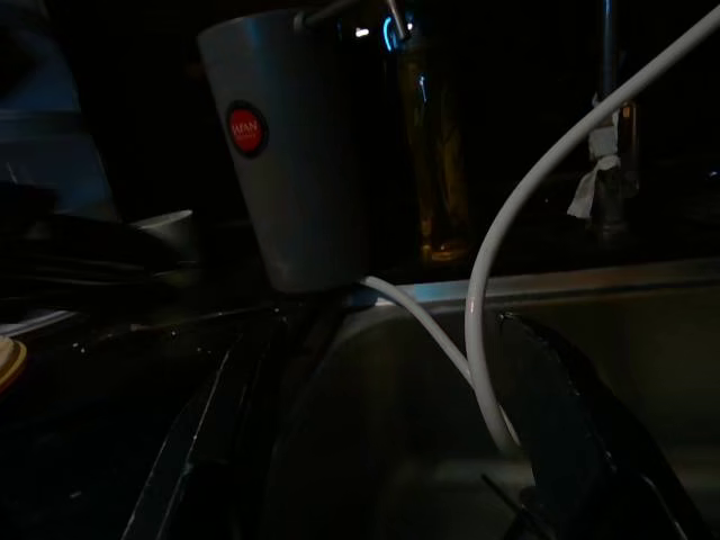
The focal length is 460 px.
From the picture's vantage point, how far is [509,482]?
43.5cm

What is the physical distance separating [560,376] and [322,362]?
30.7cm

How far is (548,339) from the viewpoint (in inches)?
3.63

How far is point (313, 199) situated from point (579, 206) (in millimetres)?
242

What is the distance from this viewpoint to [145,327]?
0.42 meters

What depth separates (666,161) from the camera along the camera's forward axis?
454 mm

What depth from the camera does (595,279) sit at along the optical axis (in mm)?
400

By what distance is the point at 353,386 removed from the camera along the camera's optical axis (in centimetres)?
39.0

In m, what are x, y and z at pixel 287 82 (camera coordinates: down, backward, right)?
(-0.143, -0.370, -0.063)

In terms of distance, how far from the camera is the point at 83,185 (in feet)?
1.74

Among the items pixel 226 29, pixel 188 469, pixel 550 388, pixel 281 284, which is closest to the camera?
pixel 188 469

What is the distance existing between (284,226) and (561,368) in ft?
1.15

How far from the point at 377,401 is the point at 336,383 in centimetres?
5.8

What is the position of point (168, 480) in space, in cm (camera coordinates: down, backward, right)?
(3.1, -6.1, -2.7)

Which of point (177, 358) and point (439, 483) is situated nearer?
point (177, 358)

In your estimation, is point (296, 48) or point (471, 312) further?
point (296, 48)

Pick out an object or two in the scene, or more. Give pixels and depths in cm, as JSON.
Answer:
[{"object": "grey container", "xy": [294, 145], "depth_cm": 38.7}]

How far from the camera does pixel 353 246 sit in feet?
1.43
